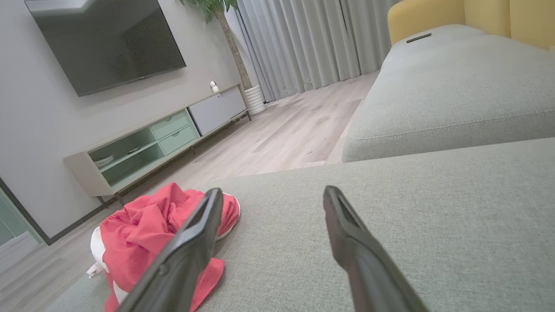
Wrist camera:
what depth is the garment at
In camera coordinates, the garment has a depth of 0.3m.
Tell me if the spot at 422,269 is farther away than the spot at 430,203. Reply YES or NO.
NO
